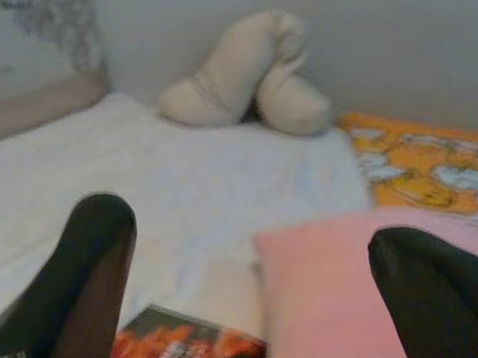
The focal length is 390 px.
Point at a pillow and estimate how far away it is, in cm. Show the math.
Pixel: (215, 98)
Edge pixels: (184, 124), (294, 16)
Apparent size = √((294 − 184)² + (124 − 16)²) = 154 px
True size ≈ 37.7 cm
Depth = focal length × true size / apparent size = 390 × 37.7 / 154 = 95.5 cm
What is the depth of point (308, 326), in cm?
23.9
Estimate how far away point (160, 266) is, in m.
0.464
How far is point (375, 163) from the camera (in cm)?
82.3
